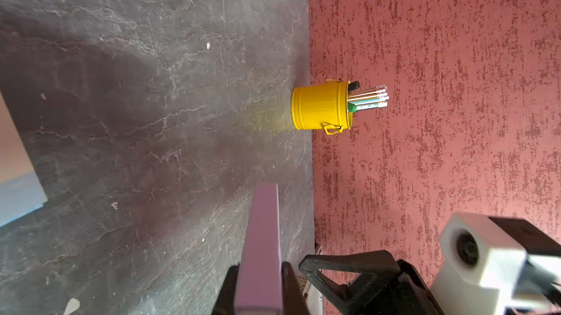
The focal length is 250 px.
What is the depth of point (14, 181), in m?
0.123
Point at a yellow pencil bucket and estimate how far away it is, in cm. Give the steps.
Position in the image: (320, 102)
Opposite edges: (318, 84), (324, 130)
Apparent size = √((324 − 318)² + (130 − 84)²) = 46 px
Physical size ≈ 9.2 cm
Depth = focal length × physical size / apparent size = 250 × 9.2 / 46 = 50.0 cm
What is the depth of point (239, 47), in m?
0.341
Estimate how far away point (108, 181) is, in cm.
17.4
